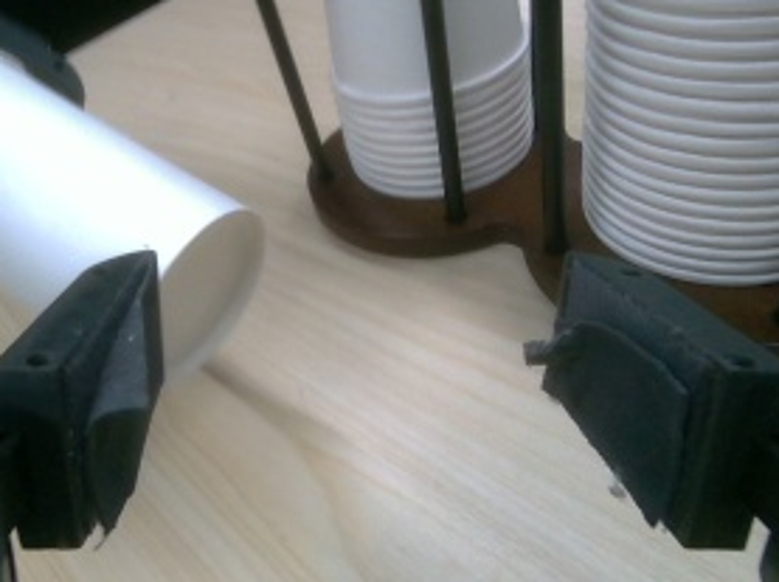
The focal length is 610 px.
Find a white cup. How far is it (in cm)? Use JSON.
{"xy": [37, 195], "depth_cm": 14.6}
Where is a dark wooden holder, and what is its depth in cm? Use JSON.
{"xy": [389, 226], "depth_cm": 22.7}
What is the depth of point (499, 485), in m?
0.16
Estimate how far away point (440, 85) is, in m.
0.19
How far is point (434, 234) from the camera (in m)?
0.22
